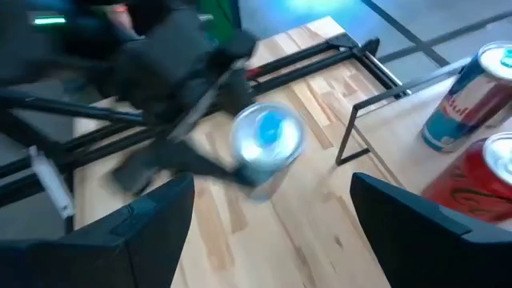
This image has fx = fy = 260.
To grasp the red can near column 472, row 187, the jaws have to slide right.
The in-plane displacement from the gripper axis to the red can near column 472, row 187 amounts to 6.9 in to the right and 2.3 in down.
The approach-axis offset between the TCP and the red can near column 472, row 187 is 3.9 in.
